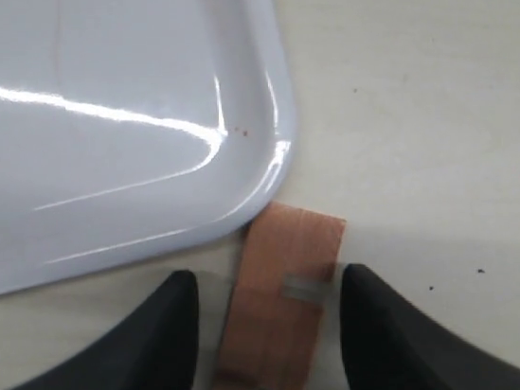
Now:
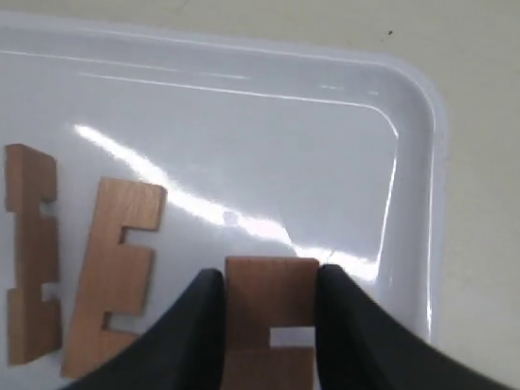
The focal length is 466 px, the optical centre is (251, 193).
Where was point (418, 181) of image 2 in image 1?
out of view
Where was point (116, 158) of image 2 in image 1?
out of view
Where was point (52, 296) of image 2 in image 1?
out of view
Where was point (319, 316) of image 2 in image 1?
on the gripper
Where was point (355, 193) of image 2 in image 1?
out of view
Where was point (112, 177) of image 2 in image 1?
out of view
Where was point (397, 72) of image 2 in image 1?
out of view
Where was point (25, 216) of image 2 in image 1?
out of view
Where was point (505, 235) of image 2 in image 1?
out of view
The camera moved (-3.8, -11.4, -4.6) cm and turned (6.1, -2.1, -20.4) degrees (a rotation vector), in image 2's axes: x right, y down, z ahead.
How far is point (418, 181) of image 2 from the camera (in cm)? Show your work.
In image 1: out of view, so can't triangulate
Estimated depth ≈ 19.4 cm
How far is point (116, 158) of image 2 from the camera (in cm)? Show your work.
In image 1: out of view, so can't triangulate
Estimated depth ≈ 20.0 cm
